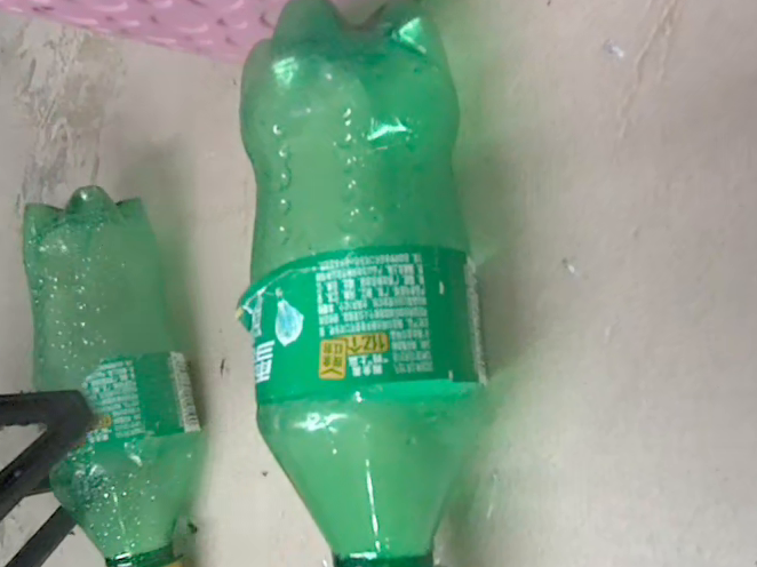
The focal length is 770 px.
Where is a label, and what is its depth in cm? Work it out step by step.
Pixel: (359, 317)
Edges: (250, 333), (477, 310)
Apparent size = √((477 - 250)² + (333 - 310)²) = 228 px
Actual size ≈ 5.7 cm
Depth = focal length · actual size / apparent size = 770 · 5.7 / 228 = 19.2 cm
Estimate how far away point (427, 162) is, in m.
0.201
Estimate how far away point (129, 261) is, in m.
0.305
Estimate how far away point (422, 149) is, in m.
0.201
